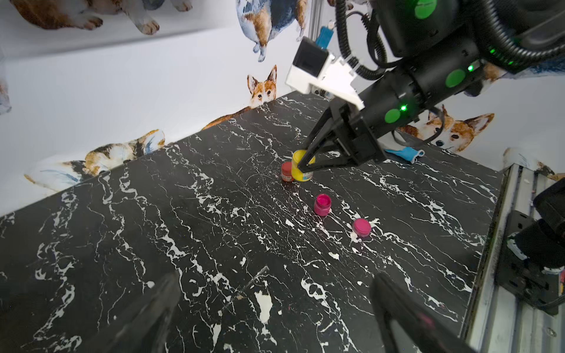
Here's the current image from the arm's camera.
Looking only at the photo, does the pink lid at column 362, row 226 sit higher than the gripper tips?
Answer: yes
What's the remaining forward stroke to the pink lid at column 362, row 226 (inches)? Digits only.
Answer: 9.5
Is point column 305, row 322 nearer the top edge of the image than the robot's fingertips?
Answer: no
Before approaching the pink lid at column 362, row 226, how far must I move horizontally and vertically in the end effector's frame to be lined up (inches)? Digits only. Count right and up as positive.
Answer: [6.6, -7.0]
